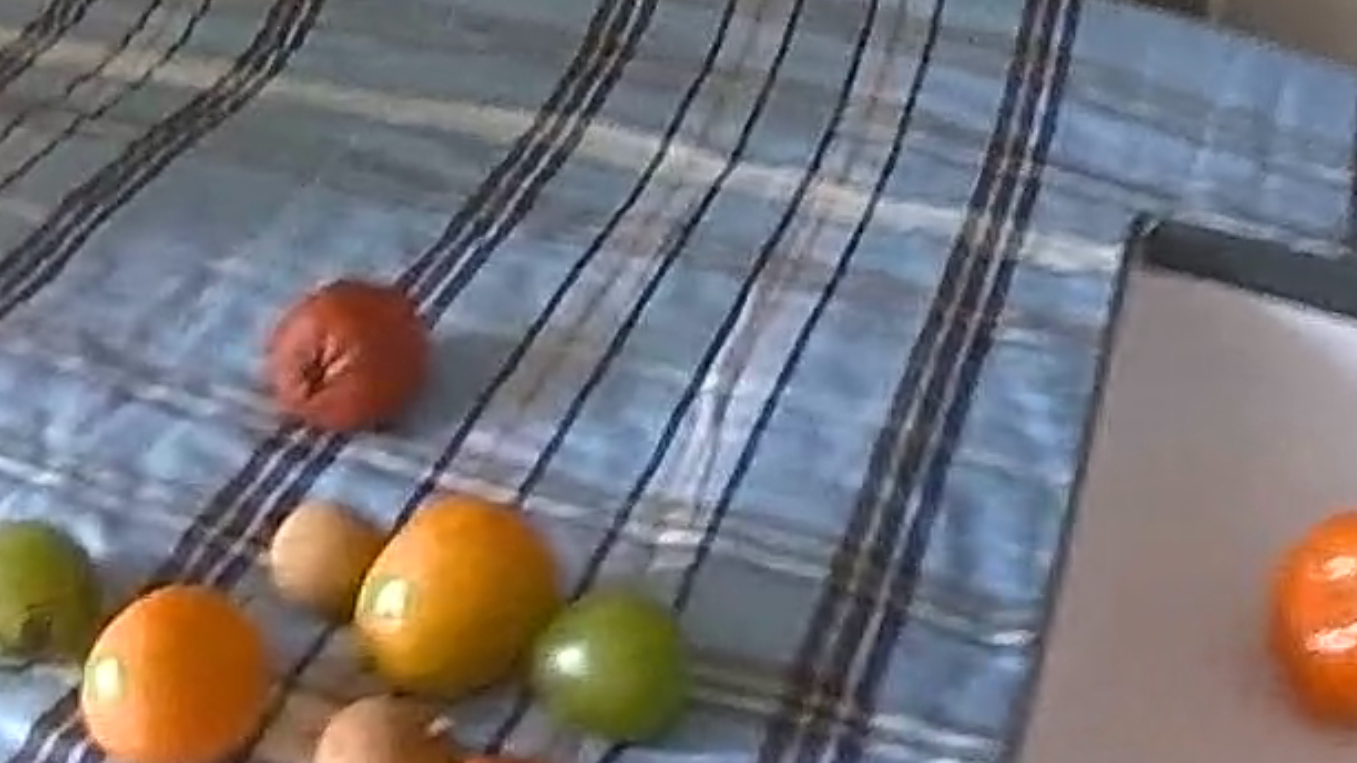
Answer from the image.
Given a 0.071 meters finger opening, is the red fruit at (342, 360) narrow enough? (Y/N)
Y

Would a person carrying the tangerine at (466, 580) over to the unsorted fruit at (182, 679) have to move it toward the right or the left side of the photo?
left

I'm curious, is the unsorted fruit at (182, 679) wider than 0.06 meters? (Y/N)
N

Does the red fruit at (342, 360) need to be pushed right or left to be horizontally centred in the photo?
right

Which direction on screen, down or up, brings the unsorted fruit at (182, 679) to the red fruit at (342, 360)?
up

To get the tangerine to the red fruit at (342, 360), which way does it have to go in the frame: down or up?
up

